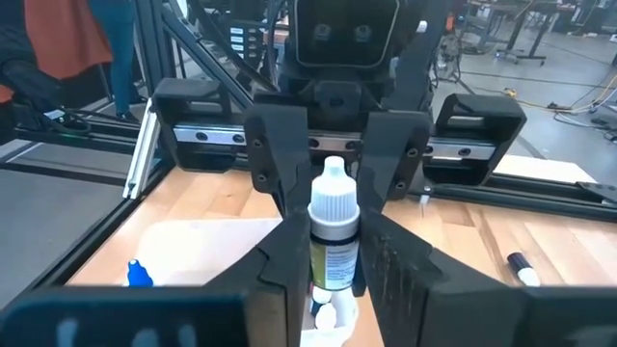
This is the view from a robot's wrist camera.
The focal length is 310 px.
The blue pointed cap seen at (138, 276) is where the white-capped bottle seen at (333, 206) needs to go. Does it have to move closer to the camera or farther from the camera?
Farther.
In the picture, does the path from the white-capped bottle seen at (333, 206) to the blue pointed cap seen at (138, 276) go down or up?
Down.
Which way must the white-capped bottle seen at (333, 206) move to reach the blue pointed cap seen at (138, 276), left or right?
Left.
